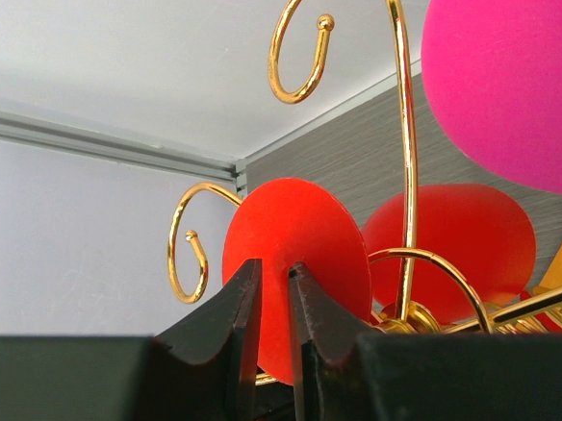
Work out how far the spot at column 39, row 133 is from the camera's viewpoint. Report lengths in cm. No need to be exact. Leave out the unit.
59

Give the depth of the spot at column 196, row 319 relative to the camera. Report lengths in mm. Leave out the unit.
90

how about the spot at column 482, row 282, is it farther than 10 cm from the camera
Yes

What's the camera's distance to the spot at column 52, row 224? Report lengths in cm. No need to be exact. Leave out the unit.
59

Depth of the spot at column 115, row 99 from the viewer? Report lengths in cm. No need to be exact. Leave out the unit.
55

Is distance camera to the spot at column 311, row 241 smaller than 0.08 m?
No

